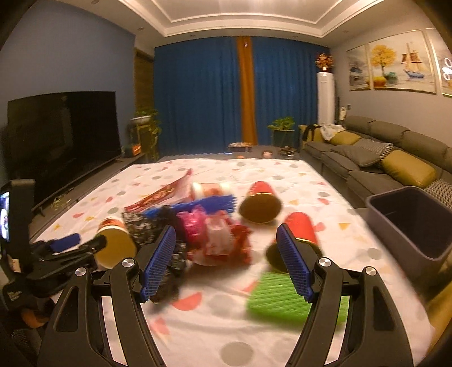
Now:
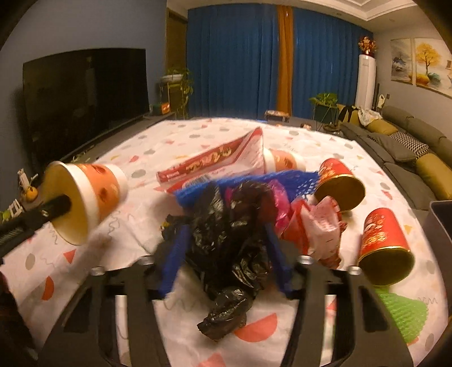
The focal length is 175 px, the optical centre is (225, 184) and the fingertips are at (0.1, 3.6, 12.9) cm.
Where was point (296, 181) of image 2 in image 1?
[216, 203]
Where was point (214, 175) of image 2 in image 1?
[158, 206]
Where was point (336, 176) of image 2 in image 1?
[253, 195]
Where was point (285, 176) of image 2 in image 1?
[205, 201]
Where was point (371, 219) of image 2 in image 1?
[282, 223]
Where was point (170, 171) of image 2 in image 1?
[133, 206]
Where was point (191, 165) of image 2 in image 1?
[147, 200]
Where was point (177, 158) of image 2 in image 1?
[141, 197]
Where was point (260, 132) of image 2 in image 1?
[190, 172]
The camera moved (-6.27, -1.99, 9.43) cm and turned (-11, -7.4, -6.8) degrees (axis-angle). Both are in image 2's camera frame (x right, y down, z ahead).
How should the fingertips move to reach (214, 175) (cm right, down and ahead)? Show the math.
In image 1: (158, 206)
Lens distortion: too large to triangulate
Depth ≈ 19.4 cm
Right of the camera ≈ -1.1 cm
Down from the camera ≈ -1.1 cm
Offset = (right, down, depth) - fingertips = (-1.1, -1.1, 19.4) - (0.1, 3.6, 12.9) = (-1.2, -4.7, 6.5) cm
Between the fingers? no
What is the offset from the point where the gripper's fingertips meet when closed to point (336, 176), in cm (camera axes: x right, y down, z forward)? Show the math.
In image 1: (253, 195)
Lens distortion: too large to triangulate
Depth ≈ 20.2 cm
Right of the camera ≈ 15.1 cm
Down from the camera ≈ -1.1 cm
Offset = (right, down, depth) - fingertips = (15.1, -1.1, 20.2) - (0.1, 3.6, 12.9) = (15.0, -4.7, 7.3) cm
Between the fingers? no
